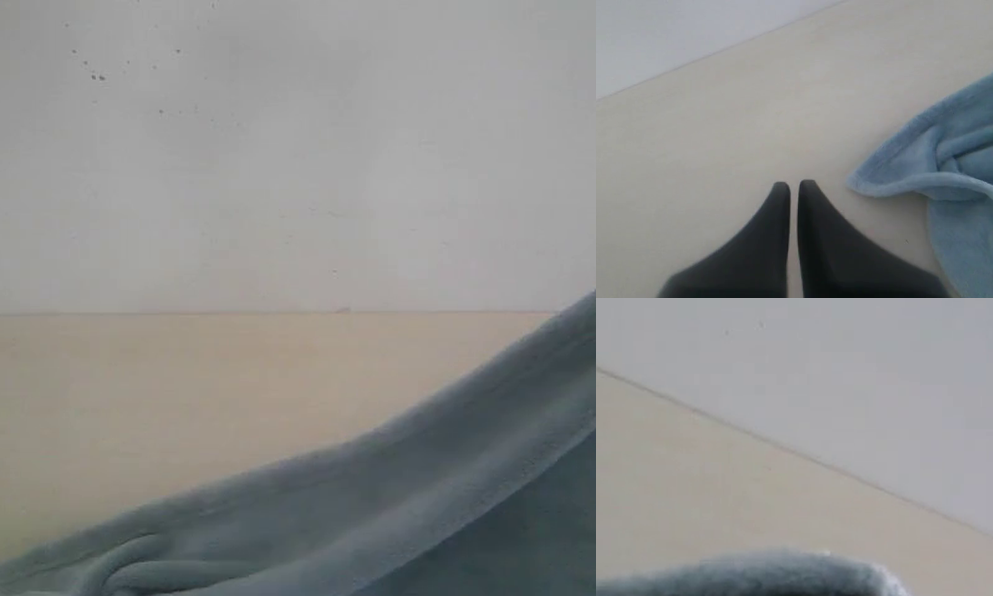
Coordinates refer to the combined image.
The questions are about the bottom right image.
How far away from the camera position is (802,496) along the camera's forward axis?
2.193 ft

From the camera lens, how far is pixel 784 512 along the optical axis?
64.4 cm

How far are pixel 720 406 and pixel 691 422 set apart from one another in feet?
0.106

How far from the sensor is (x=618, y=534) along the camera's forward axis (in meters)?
0.550

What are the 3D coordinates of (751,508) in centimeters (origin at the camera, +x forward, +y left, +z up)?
(62.8, 4.0, -5.7)

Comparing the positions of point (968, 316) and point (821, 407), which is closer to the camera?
point (968, 316)

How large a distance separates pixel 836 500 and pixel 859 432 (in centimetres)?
7.4

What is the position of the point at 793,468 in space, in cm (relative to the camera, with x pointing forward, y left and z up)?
(69.0, 0.1, -2.2)

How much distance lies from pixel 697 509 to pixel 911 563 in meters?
0.222

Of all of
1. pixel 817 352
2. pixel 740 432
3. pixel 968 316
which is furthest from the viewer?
pixel 740 432

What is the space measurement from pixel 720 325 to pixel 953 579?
1.119 feet

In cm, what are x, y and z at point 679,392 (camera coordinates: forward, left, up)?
(66.8, 11.1, 5.3)

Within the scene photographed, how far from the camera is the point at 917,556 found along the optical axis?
68.3cm

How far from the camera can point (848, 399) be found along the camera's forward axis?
644mm

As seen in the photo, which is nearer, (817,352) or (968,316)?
(968,316)

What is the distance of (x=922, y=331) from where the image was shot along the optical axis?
58.1 cm

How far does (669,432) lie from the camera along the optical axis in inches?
25.56

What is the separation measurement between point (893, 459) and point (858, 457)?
3.5cm

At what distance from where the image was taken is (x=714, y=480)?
632 millimetres

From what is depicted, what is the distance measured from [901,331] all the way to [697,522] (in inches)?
9.49

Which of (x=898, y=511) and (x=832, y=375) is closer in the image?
(x=832, y=375)

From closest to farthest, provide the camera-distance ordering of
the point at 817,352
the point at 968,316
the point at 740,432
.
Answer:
the point at 968,316 < the point at 817,352 < the point at 740,432

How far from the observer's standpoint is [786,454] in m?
0.699
